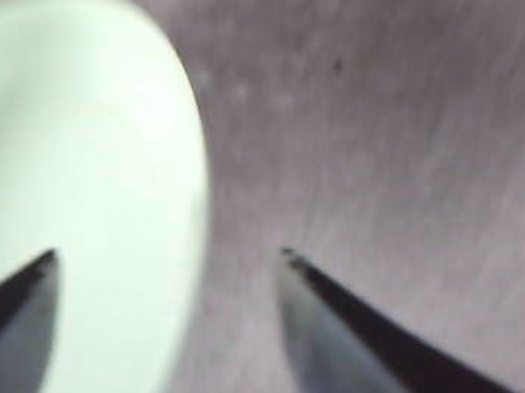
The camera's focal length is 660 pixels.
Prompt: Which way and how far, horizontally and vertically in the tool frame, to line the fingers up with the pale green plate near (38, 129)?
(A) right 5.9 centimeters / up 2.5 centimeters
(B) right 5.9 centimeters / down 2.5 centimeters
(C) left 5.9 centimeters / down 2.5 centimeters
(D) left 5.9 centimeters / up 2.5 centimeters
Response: (C) left 5.9 centimeters / down 2.5 centimeters

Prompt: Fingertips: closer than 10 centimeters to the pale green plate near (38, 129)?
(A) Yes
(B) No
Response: (B) No

